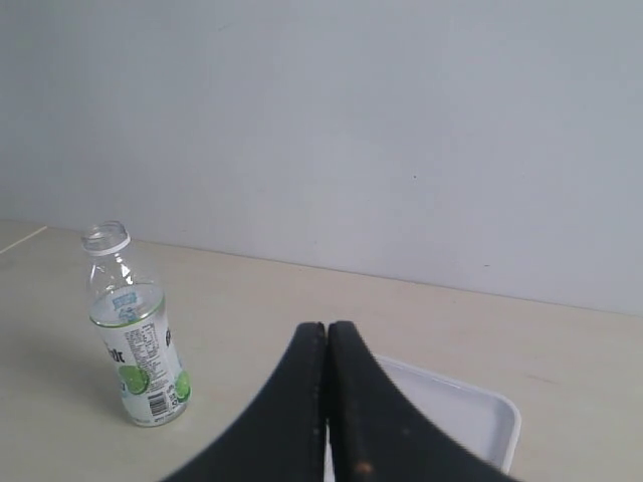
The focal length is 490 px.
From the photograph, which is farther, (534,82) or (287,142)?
(287,142)

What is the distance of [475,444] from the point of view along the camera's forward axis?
18.55 inches

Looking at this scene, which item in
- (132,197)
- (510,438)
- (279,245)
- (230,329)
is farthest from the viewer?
(132,197)

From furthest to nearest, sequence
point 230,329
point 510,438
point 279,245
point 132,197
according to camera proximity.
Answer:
point 132,197
point 279,245
point 230,329
point 510,438

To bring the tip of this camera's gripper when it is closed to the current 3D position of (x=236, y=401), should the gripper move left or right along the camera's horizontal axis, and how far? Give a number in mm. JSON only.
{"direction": "left", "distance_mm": 93}

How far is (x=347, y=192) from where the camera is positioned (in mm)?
687

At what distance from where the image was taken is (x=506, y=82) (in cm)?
53.2

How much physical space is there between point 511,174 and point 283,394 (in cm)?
55.2

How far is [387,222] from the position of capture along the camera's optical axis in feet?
2.245

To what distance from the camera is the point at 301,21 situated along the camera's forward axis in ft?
1.941

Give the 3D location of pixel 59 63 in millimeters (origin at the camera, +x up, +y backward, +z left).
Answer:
(252, -795, 414)

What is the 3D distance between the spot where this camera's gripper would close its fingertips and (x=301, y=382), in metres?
0.033

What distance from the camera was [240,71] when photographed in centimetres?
66.2

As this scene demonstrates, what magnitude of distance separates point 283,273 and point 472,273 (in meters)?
0.281

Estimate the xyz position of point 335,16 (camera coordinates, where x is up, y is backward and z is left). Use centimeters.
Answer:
(23.6, -57.2, -1.7)

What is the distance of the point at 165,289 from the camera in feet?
2.497

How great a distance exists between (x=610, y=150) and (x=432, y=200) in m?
0.202

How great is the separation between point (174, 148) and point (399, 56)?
0.393 m

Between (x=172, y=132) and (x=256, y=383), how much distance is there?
0.410 m

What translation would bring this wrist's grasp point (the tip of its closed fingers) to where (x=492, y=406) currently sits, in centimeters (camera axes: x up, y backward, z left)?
(-15.3, -38.5, -17.3)

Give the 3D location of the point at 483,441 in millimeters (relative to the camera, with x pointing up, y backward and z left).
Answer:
(-208, -474, -155)

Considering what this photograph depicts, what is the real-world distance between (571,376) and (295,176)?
16.49 inches

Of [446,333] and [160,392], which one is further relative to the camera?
[446,333]

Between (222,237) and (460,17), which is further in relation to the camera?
(222,237)

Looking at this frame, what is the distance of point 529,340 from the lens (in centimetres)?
58.6

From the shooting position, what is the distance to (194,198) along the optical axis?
820 mm

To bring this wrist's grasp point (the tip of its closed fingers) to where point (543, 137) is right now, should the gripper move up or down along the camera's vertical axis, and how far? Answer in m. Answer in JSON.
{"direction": "up", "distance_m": 0.126}
